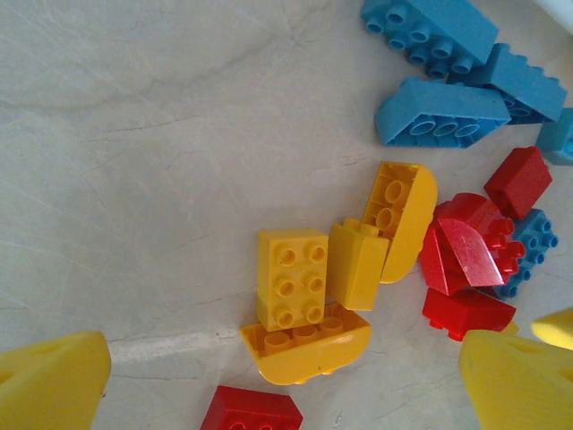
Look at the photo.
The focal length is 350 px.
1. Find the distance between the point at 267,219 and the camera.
As far as I can tell, the point at 267,219 is 18.4 cm from the camera.
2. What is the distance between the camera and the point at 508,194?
The camera is separated from the point at 508,194 by 22.8 cm.
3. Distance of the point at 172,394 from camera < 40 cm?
yes
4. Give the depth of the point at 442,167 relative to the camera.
The point at 442,167 lies at roughly 22.3 cm from the camera.
